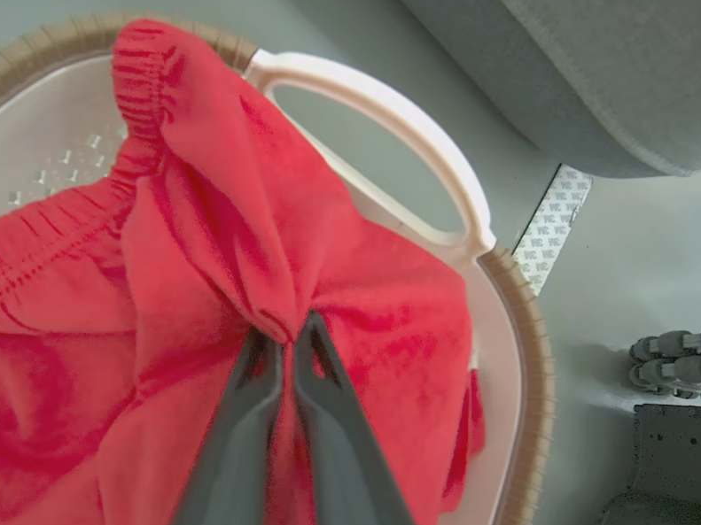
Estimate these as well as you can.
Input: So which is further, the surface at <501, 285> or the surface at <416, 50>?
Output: the surface at <416, 50>
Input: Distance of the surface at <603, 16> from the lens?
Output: 26.4cm
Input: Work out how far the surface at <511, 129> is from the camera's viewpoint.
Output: 42.1cm
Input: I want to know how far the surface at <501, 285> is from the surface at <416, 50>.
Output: 28.7cm
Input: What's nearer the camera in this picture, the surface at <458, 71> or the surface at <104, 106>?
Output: the surface at <104, 106>
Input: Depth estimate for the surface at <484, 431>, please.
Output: 17.4cm
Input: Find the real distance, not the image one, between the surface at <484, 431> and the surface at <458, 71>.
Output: 32.7cm
